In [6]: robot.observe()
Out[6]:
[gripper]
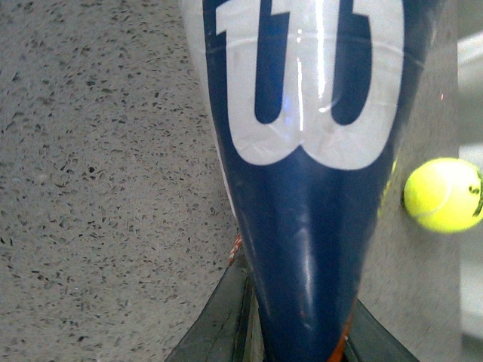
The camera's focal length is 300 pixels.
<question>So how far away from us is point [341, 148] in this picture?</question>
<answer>~6.0 cm</answer>
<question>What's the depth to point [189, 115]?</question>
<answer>~17.9 cm</answer>
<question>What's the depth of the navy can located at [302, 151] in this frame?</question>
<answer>~6.0 cm</answer>
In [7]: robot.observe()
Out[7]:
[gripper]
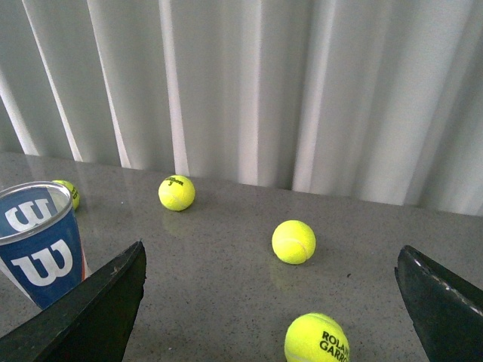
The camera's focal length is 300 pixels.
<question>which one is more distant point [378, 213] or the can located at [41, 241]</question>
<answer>point [378, 213]</answer>
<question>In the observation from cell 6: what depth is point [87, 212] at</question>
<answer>~14.7 cm</answer>
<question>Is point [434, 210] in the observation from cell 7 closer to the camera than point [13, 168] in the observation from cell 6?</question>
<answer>no</answer>
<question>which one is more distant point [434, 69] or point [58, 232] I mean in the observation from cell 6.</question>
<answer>point [434, 69]</answer>
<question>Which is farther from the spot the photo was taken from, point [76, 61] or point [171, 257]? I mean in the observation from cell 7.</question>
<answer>point [76, 61]</answer>
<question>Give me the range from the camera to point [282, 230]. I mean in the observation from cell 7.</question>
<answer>~46.2 cm</answer>
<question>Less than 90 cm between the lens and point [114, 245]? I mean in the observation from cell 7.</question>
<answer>yes</answer>
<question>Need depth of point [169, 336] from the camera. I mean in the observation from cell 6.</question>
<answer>~16.5 cm</answer>
